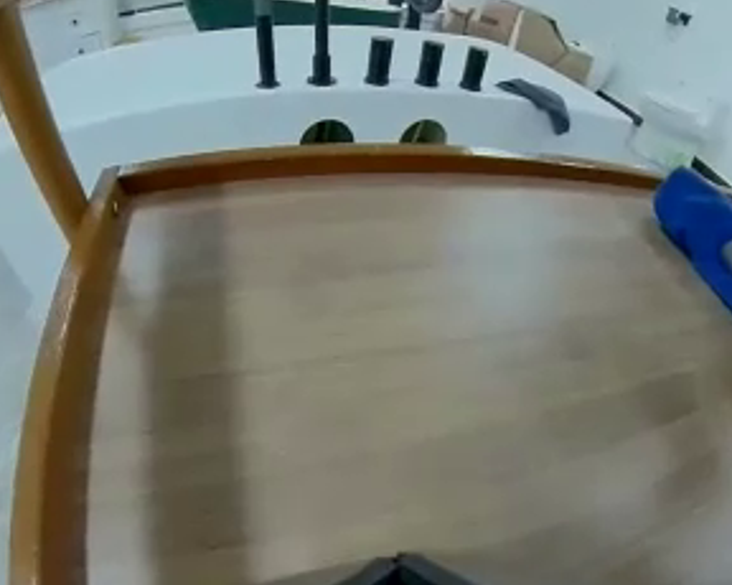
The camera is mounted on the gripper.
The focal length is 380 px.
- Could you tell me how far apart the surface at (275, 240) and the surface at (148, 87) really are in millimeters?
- Straight line: 724 millimeters.
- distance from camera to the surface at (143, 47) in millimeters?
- 957 millimeters.
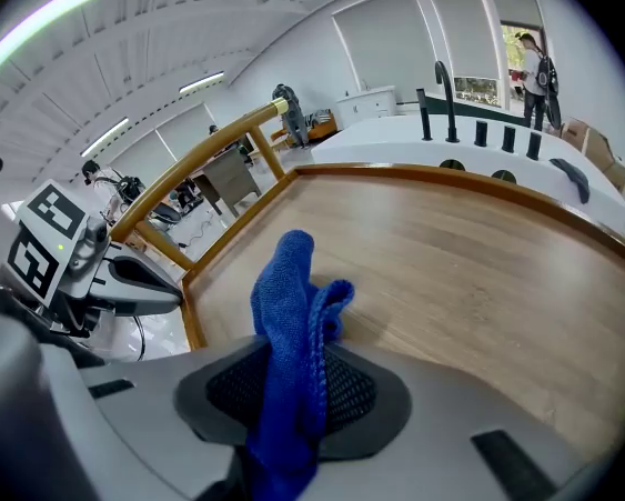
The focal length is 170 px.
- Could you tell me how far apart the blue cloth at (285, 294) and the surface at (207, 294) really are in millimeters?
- Straight line: 148 millimeters.
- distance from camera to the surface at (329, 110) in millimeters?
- 3042 millimeters.
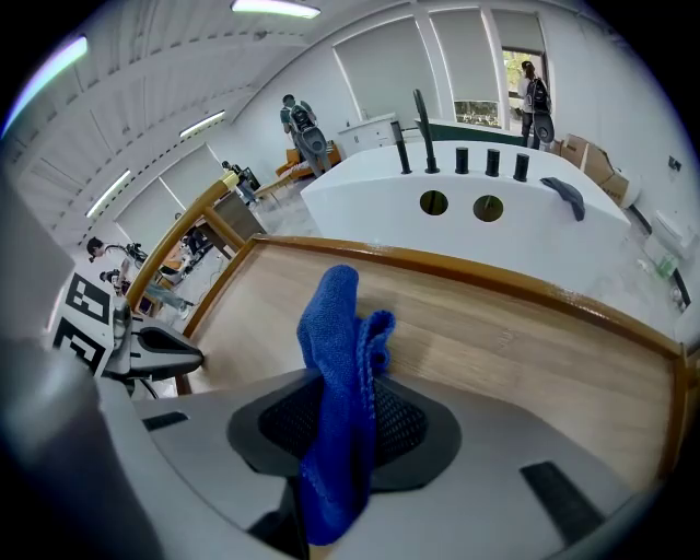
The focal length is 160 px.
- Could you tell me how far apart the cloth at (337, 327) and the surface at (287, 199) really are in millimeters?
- Straight line: 3521 millimeters.
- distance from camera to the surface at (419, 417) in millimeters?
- 54 millimeters.
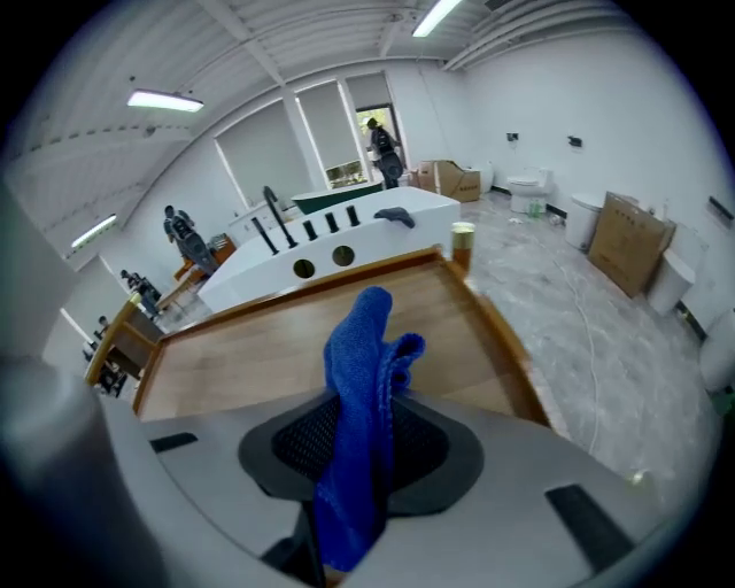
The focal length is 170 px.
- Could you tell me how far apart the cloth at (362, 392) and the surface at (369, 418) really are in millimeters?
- Straight line: 16 millimeters.
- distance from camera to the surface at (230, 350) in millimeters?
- 197 millimeters.
